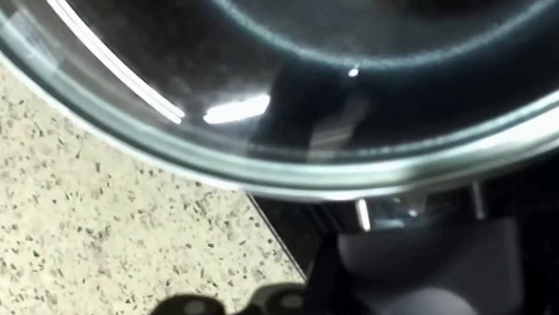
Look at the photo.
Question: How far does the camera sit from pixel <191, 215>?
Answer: 11.8 inches from the camera.

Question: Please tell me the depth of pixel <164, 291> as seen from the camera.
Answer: Pixel <164, 291> sits about 12.4 inches away.

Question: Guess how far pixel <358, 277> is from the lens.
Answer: Somewhere near 5.3 inches.

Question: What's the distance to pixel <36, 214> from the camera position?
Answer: About 13.1 inches from the camera.

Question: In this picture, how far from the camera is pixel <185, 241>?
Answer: That's 12.0 inches.

